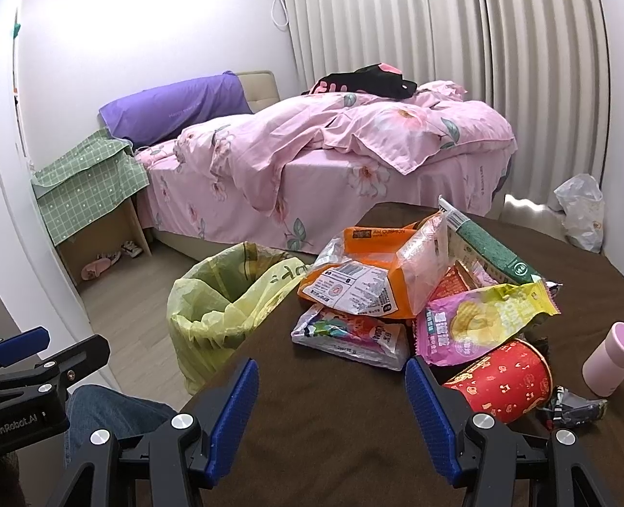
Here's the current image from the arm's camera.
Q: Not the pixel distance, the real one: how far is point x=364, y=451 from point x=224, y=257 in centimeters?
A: About 38.9 cm
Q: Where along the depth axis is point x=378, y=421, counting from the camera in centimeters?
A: About 20.8 cm
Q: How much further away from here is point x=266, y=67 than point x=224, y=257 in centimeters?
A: About 191.7 cm
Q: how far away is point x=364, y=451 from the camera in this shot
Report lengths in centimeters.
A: About 18.7 cm
